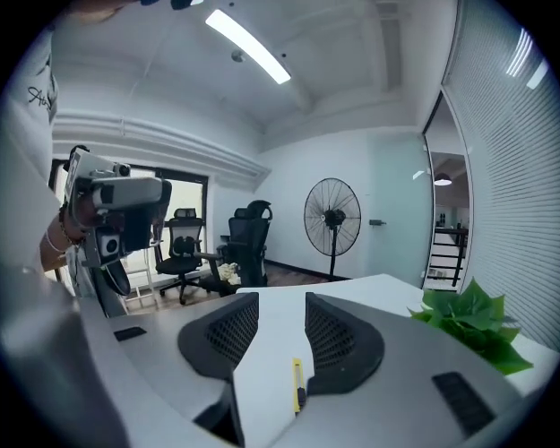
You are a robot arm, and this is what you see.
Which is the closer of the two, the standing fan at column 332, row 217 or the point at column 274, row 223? the standing fan at column 332, row 217
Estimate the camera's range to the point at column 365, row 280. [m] 0.45 meters
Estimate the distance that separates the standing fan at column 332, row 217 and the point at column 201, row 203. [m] 2.35 meters
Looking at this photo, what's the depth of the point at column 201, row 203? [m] 2.40 meters
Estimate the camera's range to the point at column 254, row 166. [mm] 2568 millimeters
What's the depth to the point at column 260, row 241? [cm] 132 centimeters
